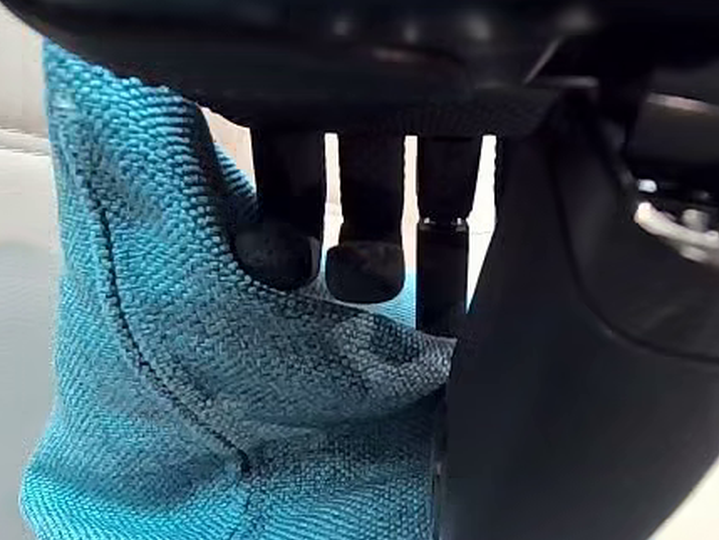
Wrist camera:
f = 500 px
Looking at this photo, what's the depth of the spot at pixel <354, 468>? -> Approximately 9.7 cm.
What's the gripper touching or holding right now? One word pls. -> Fabric
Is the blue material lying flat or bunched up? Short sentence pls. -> It's bunched up, with bends and creases in it.
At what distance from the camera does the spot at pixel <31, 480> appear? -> Approximately 11.5 cm.
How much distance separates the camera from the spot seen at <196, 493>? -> Approximately 10.1 cm.
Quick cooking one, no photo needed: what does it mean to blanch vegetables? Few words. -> Boil briefly, then chill in ice water
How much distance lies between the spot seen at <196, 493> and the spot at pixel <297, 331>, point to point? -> Approximately 4.2 cm.
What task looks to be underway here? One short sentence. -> The gripper seems to be handling a piece of blue fabric.
